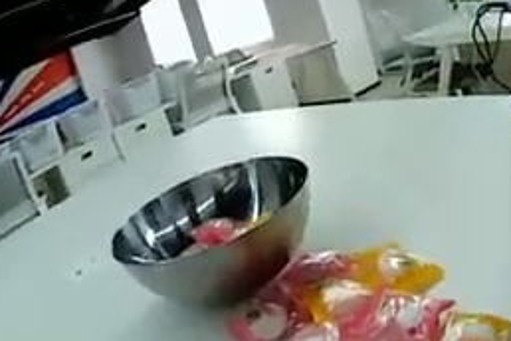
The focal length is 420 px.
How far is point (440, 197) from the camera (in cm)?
44.7
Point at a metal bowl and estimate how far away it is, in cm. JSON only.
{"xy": [256, 189], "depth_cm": 44.4}
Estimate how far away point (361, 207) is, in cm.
48.3
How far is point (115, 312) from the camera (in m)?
0.42
